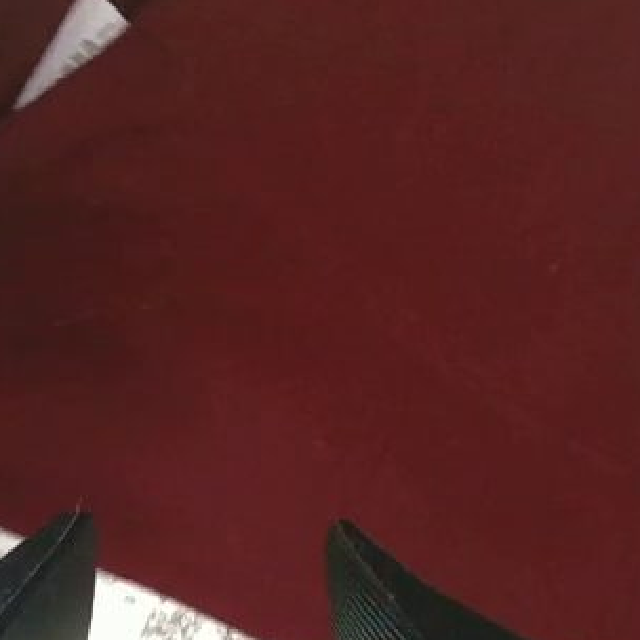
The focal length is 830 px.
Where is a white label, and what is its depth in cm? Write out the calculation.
Location: (93, 22)
Opposite edges: (21, 91), (109, 3)
Apparent size = √((109 - 21)² + (91 - 3)²) = 124 px
True size ≈ 2.7 cm
Depth = focal length × true size / apparent size = 830 × 2.7 / 124 = 18.1 cm
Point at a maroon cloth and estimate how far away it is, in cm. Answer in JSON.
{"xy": [472, 238], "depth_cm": 21.3}
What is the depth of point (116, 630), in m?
0.24
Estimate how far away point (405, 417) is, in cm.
22.8
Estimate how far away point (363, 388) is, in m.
0.22
